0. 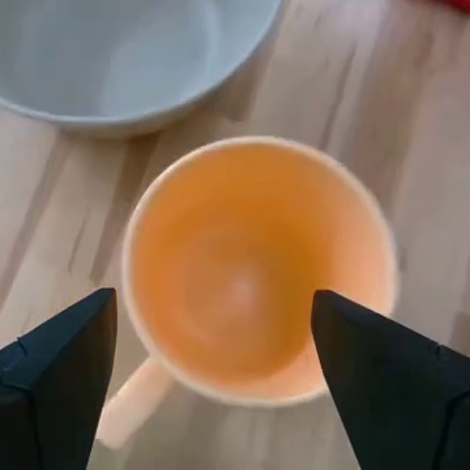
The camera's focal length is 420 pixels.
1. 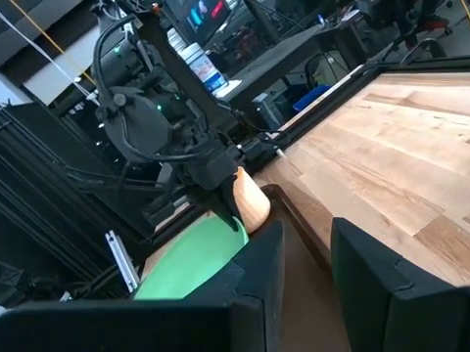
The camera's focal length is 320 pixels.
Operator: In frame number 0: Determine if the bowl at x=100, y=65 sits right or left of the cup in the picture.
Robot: Left
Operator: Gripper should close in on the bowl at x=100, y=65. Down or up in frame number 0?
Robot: Up
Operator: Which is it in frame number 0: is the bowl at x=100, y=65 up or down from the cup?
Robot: Up
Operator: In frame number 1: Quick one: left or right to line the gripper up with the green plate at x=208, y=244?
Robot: Left
